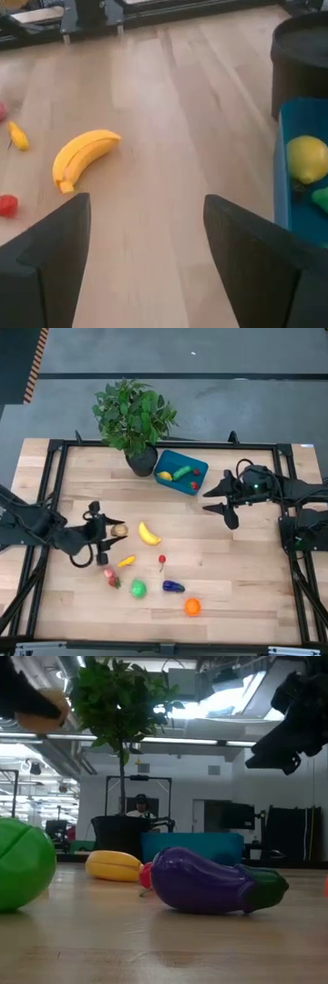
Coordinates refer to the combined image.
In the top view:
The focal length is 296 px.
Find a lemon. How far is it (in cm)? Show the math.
Location: (307, 158)
Endpoints: (301, 136), (315, 182)
Size in the image = sqrt((315 - 301)**2 + (182 - 136)**2) = 48 px
True size ~ 4.6 cm
Distance = focal length * true size / size in the image = 296 * 4.6 / 48 = 28.4 cm
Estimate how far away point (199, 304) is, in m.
0.239
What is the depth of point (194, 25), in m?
0.563
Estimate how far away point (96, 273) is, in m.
0.269
